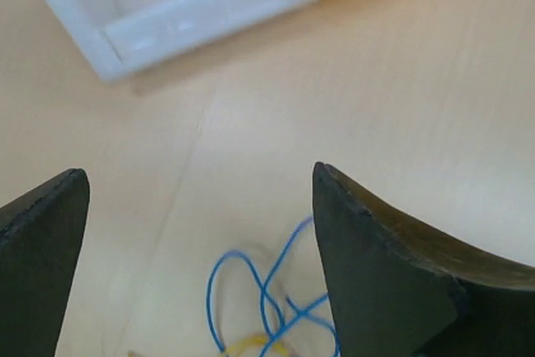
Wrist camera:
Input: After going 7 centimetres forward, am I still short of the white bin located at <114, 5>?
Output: Yes.
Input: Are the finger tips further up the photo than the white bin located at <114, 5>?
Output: No.
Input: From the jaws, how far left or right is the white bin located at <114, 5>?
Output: 53 millimetres left.
